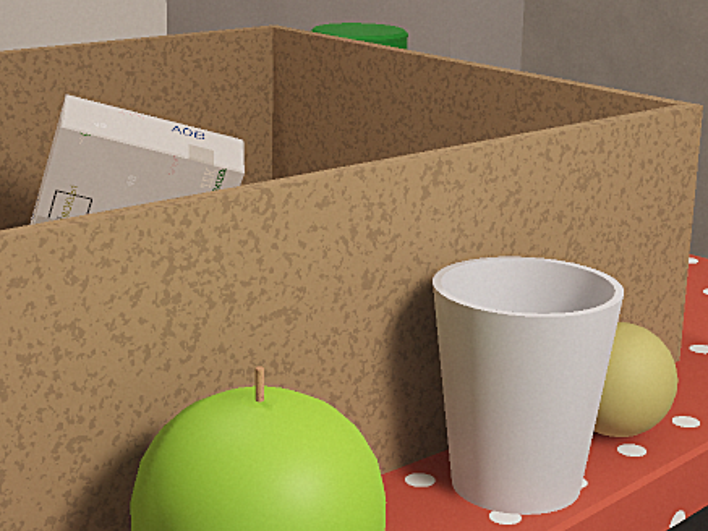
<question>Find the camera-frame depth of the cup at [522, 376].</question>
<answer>19.0 inches.</answer>
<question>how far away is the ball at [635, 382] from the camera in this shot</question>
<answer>21.5 inches.</answer>
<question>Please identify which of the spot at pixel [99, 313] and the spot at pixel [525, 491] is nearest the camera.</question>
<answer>The spot at pixel [99, 313].</answer>
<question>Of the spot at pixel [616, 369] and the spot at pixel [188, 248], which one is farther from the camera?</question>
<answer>The spot at pixel [616, 369].</answer>
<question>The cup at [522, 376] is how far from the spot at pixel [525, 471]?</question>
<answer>1.5 inches.</answer>
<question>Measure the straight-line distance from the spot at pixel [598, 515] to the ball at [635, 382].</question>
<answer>2.3 inches.</answer>
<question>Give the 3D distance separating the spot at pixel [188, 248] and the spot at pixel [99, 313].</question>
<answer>1.4 inches.</answer>
